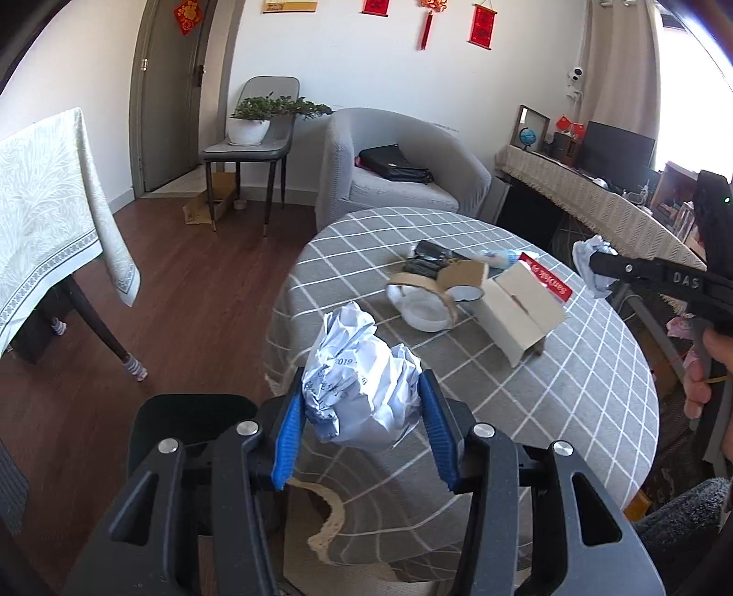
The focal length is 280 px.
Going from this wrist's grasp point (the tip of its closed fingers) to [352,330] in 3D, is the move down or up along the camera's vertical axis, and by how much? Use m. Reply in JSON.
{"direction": "up", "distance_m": 0.024}

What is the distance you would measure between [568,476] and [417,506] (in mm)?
95

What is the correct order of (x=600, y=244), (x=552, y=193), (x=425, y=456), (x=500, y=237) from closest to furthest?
1. (x=425, y=456)
2. (x=600, y=244)
3. (x=500, y=237)
4. (x=552, y=193)

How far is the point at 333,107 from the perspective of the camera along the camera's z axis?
1.304 m

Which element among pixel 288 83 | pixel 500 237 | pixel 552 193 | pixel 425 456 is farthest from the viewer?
pixel 288 83

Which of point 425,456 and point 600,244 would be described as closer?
point 425,456

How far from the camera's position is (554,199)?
3.346ft

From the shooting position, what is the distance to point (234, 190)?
149.7 cm

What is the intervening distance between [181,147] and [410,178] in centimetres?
215.0

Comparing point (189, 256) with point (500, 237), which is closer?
point (500, 237)

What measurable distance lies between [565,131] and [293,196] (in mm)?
1861

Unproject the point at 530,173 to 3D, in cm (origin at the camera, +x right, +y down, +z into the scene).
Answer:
(88.4, -69.2, 119.0)

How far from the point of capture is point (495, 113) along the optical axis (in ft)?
4.217

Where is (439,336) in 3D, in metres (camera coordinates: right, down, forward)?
(0.060, 0.026, 0.219)

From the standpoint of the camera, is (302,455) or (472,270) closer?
(302,455)

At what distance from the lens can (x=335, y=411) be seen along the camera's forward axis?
3.95 inches

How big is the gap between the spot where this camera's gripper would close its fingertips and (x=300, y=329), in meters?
0.081

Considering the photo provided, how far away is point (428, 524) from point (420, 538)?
12mm

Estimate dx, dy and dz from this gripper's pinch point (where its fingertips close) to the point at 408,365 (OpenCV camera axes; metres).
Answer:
(0.019, -0.008, -0.013)

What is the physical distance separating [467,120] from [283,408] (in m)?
1.801

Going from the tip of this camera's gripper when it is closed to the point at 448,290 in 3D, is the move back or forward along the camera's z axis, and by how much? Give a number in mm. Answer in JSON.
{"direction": "forward", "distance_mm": 84}

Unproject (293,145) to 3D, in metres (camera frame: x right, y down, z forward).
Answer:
(-0.413, -0.922, 1.421)

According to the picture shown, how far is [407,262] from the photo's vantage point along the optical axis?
0.272m

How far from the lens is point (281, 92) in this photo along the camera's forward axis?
1.164m

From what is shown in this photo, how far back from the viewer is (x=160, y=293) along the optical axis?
0.883m

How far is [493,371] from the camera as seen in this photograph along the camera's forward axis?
0.645ft

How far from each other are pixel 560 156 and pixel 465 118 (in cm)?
65.2
